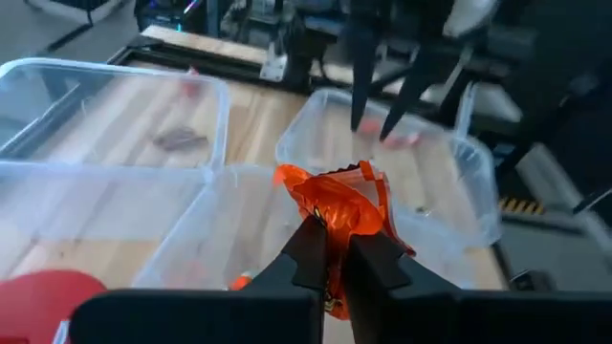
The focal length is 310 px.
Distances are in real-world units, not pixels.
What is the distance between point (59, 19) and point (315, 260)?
11.671ft

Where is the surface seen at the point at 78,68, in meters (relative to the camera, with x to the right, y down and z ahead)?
(-0.325, -0.151, 0.435)

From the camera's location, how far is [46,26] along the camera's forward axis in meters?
2.50

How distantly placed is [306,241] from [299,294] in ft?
0.15

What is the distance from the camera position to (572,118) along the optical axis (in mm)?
716

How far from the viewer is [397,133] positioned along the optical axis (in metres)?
0.66

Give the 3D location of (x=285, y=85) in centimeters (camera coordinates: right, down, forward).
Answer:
(-5.0, -20.0, 69.5)

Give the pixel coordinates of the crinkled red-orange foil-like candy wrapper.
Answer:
[340, 206]

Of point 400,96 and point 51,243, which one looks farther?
point 51,243

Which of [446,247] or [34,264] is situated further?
[34,264]

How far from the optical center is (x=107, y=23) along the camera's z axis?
270.1cm

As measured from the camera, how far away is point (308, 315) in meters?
0.04

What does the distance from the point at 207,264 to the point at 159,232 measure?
7.7cm

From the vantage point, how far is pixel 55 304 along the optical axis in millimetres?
303

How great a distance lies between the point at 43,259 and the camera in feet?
1.16

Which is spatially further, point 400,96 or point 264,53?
point 264,53

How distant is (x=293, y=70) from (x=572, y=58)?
62.1 cm

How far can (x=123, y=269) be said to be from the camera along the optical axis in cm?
36.3
